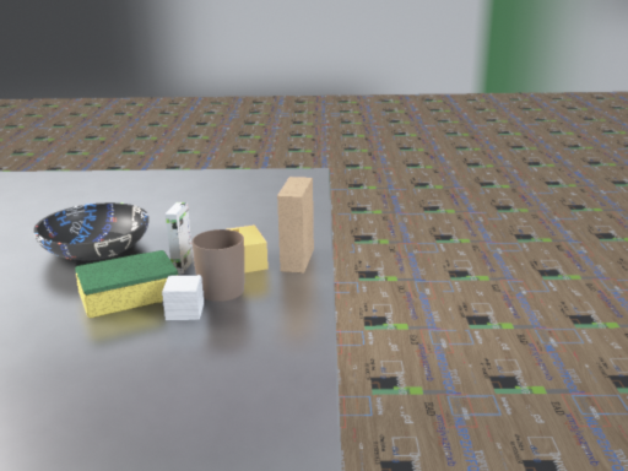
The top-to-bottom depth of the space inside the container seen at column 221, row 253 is 6.2 centimeters.
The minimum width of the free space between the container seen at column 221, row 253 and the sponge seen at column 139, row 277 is 1.9 centimeters.
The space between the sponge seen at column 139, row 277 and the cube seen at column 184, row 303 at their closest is 0.9 centimeters.
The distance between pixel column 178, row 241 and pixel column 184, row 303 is 11.3 centimeters.
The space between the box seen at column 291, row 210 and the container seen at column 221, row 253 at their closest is 5.1 centimeters.
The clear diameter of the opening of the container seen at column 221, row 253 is 5.4 centimeters.
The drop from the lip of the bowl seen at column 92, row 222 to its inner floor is 3.2 centimeters.
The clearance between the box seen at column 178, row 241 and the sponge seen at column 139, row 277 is 0.7 centimeters.
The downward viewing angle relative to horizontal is 23°.
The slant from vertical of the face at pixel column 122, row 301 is 0°.
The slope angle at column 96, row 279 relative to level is 0°.
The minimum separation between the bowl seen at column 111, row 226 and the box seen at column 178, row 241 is 5.9 centimeters.
